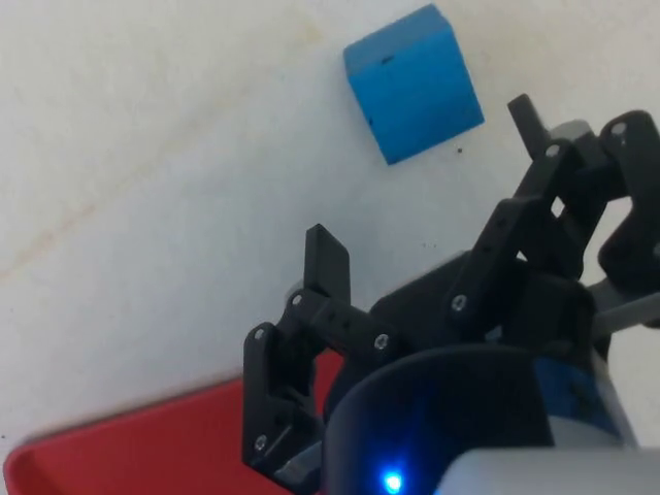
The estimated depth of point <374, 57> from the camera is 11 inches.
Looking through the camera, point <81, 210> is about 15 inches away.
Point <142, 270> and point <222, 191> sit about 3 inches from each other.
Measured from the camera, point <592, 20> is 12 inches away.
Measured from the camera, the closer of point <129, 137> and point <383, 143> is point <383, 143>.
The depth at point <142, 270> is 15 inches.
